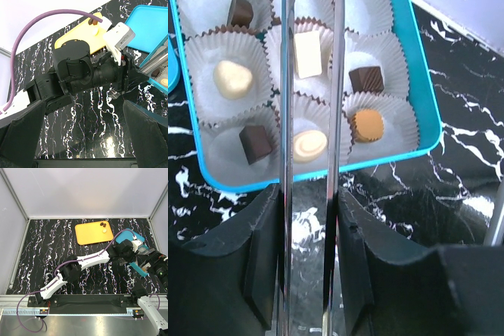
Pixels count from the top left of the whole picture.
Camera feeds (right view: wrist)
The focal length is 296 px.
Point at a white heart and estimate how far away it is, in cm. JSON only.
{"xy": [232, 77], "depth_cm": 23.6}
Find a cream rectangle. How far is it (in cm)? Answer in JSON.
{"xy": [309, 54], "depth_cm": 25.0}
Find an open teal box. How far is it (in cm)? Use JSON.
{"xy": [427, 94], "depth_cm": 24.2}
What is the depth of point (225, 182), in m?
0.235
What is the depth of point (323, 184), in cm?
26.3
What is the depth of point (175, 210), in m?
0.230
